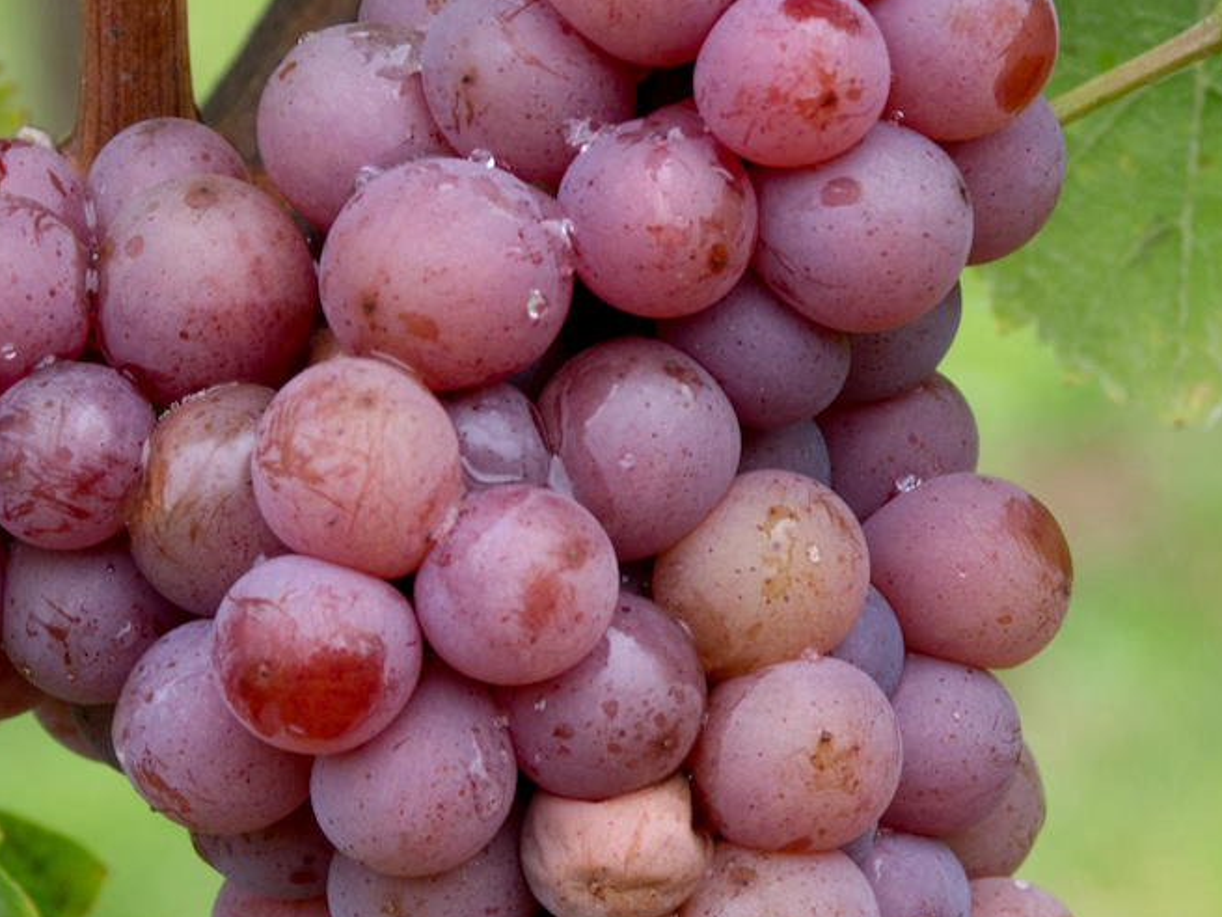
Quick one: depth of the single grape at (x=449, y=273) (inches)? Round it. Just the number. 8
